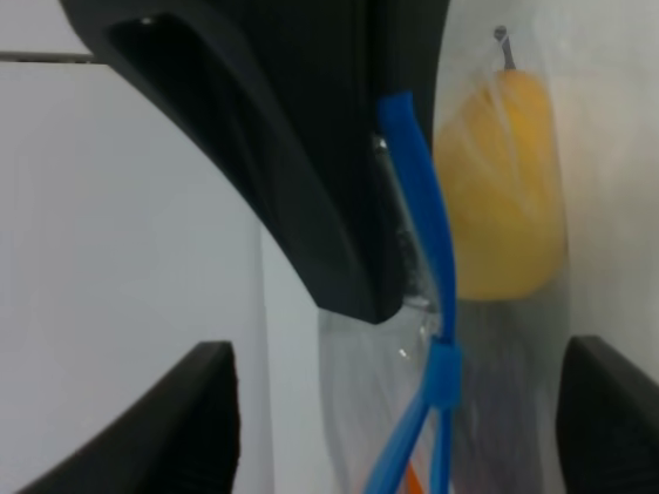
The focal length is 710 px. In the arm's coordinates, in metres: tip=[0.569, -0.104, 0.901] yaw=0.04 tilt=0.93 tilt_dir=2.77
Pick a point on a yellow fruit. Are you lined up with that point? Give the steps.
Yellow fruit: pixel (504, 200)
Spot straight below the gripper: (402, 389)
Gap right in the image ≈ -0.064 m, after correcting for the viewing angle (in raw pixels, the point is right of the landing spot)
Gap up in the image ≈ 0.027 m
Image right, in the arm's axes = (cos(yaw), sin(yaw)) = (cos(0.04), sin(0.04)) = (0.999, 0.040)
Image up, in the arm's axes = (-sin(yaw), cos(yaw)) = (-0.040, 0.999)
Move = gap right · image right + gap up · image up = -0.064 · (0.999, 0.040) + 0.027 · (-0.040, 0.999) = (-0.065, 0.024) m
Target = tip + move = (0.569, -0.104) + (-0.065, 0.024) = (0.504, -0.080) m
Length of the move = √((-0.065)² + 0.024²) = 0.069 m
Lined up (within 0.02 m)? 0.069 ≥ 0.02, so no
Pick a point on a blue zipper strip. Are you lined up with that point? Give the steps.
Blue zipper strip: pixel (423, 224)
Spot straight below the gripper: (402, 389)
Gap right in the image ≈ 0.005 m
Gap up in the image ≈ 0.030 m
Image right, in the arm's axes = (cos(yaw), sin(yaw)) = (cos(0.04), sin(0.04)) = (0.999, 0.040)
Image up, in the arm's axes = (-sin(yaw), cos(yaw)) = (-0.040, 0.999)
Move = gap right · image right + gap up · image up = 0.005 · (0.999, 0.040) + 0.030 · (-0.040, 0.999) = (0.004, 0.030) m
Target = tip + move = (0.569, -0.104) + (0.004, 0.030) = (0.573, -0.074) m
Length of the move = √(0.004² + 0.030²) = 0.030 m
Lined up (within 0.02 m)? 0.030 ≥ 0.02, so no
